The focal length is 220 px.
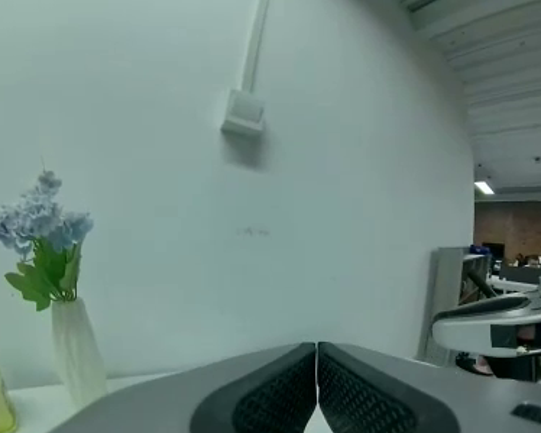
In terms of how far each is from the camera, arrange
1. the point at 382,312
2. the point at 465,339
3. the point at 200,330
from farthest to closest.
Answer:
the point at 382,312 > the point at 200,330 > the point at 465,339

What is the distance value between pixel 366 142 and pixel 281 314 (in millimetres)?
643

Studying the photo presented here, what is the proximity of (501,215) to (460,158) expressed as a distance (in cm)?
437.0

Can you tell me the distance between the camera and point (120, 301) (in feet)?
1.298

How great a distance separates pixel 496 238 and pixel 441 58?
4.665 meters

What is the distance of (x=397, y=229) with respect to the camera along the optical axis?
0.788 meters

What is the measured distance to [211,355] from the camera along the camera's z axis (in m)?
0.462

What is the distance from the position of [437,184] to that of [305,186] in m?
0.915

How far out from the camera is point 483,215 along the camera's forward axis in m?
3.667

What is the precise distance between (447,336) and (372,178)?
679 mm

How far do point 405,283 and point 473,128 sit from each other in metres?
2.685

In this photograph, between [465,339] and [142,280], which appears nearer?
[465,339]

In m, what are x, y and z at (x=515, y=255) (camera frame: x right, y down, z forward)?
(5.251, 0.744, 2.893)

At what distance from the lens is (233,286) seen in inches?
19.67

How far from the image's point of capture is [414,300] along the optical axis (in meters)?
0.855

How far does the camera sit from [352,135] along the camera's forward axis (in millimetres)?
687

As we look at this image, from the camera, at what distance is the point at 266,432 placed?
62mm

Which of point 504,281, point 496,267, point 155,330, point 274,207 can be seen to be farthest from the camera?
point 496,267

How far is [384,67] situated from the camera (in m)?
0.800

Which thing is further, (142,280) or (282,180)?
(282,180)

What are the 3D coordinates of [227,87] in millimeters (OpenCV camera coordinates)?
(-112, -314, 508)

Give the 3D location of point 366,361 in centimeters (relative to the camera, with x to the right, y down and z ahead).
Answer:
(3.9, 6.2, 7.5)

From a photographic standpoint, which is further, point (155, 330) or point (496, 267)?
point (496, 267)
